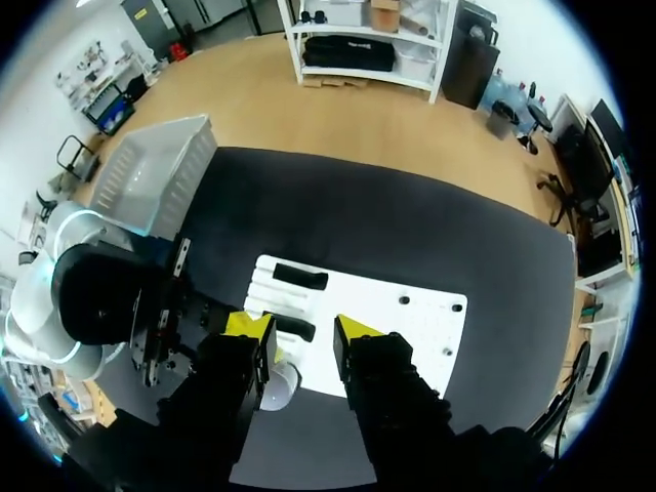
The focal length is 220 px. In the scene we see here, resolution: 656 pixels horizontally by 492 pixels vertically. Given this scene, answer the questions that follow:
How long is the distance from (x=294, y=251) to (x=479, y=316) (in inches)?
11.25

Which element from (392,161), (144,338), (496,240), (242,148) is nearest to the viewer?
(144,338)

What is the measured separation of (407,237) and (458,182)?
1.170 m

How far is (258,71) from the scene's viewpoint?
1718 mm

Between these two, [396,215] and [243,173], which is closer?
[396,215]

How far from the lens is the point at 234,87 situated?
166.5 centimetres

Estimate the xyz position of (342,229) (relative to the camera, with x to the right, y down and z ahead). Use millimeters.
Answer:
(40, -14, 296)

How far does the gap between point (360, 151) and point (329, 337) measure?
4.008 ft

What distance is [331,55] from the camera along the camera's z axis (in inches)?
50.02

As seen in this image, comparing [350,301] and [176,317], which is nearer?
[176,317]

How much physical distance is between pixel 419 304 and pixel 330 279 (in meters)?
0.122

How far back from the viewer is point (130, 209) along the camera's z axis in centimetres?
38.1

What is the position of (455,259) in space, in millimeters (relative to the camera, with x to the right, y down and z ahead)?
(202, 29, 260)

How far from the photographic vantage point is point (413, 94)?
4.508 feet

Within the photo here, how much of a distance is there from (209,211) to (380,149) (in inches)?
46.85

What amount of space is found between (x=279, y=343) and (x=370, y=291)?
133mm

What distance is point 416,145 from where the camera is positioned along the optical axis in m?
1.209

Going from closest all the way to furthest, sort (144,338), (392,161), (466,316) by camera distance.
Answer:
(144,338)
(466,316)
(392,161)

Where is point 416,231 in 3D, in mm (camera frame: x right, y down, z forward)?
(145, -11, 281)

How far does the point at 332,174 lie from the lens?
0.327 metres

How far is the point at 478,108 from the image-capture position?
127.8 cm

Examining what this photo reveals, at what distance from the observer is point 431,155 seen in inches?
46.26

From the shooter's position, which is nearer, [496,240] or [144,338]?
[144,338]
